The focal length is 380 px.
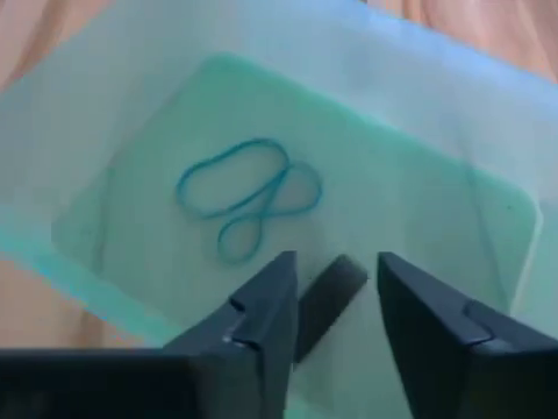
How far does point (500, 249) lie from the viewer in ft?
0.664

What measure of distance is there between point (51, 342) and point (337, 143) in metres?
0.182

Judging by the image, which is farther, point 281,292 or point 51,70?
point 51,70

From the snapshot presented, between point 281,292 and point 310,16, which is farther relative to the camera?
point 310,16

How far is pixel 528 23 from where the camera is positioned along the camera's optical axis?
0.923 ft

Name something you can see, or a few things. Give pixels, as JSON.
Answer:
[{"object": "blue band", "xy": [249, 199]}]

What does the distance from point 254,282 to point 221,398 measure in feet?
0.146

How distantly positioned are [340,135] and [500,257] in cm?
11.7

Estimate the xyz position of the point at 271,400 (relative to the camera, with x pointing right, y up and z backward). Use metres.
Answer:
(-0.001, -0.034, -0.068)

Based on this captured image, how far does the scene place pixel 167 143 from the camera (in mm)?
231

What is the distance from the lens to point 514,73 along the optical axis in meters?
0.171

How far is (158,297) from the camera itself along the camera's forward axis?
192 millimetres

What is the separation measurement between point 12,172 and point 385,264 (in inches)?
8.69

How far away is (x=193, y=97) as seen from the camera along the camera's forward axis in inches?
9.71

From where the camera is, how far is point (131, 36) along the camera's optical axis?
0.742 feet

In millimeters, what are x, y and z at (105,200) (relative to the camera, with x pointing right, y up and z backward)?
(-95, 5, -215)

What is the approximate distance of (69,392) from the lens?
36 mm

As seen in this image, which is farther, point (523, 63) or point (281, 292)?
point (523, 63)
